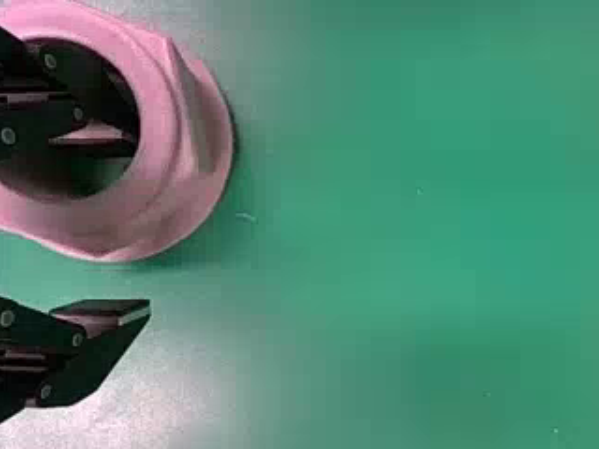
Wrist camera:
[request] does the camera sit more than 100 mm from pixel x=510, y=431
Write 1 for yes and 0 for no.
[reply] 1
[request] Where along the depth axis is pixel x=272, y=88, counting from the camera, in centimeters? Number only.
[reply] 20.4
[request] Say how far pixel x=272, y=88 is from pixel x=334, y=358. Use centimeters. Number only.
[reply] 14.0
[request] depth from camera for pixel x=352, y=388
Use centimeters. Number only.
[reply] 20.4
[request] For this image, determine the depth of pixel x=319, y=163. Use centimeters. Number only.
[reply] 20.4
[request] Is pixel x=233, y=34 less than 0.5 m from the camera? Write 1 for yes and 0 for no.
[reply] 1
